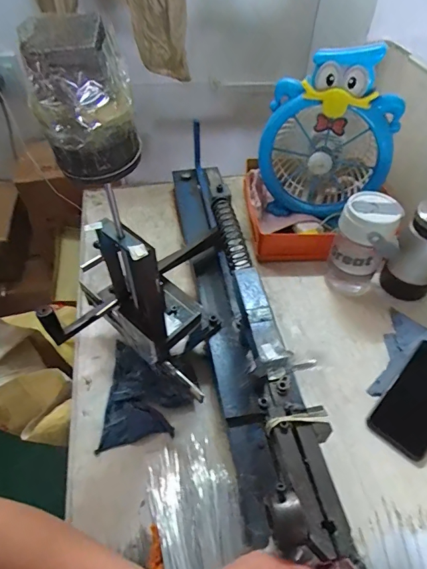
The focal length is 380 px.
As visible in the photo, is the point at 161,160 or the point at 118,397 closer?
the point at 118,397

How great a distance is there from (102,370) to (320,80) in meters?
0.564

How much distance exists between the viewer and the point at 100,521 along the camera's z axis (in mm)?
424

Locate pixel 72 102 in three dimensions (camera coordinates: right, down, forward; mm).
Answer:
(-83, -107, 222)

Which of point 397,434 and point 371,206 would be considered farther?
point 371,206

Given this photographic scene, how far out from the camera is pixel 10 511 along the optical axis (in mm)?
313

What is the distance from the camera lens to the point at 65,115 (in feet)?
0.740

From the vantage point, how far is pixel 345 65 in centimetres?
57.7

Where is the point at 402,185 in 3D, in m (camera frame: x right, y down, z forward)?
(0.361, -0.188, 0.722)

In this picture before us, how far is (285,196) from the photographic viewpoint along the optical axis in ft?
2.552

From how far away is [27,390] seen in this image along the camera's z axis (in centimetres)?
61.8

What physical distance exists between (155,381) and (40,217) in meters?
0.839

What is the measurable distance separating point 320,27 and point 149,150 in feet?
1.963

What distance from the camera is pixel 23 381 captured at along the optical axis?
1.987ft

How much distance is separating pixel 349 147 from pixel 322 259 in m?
0.268

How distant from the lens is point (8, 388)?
60.6 cm

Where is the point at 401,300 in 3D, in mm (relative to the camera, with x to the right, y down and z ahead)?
(321, 27, 645)

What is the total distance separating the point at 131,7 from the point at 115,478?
79.3 cm

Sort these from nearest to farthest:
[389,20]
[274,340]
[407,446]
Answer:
[274,340] → [407,446] → [389,20]

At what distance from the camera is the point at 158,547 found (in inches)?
15.16

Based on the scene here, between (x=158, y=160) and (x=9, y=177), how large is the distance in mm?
475

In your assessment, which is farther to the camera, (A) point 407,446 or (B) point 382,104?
(B) point 382,104

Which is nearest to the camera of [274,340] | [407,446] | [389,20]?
[274,340]
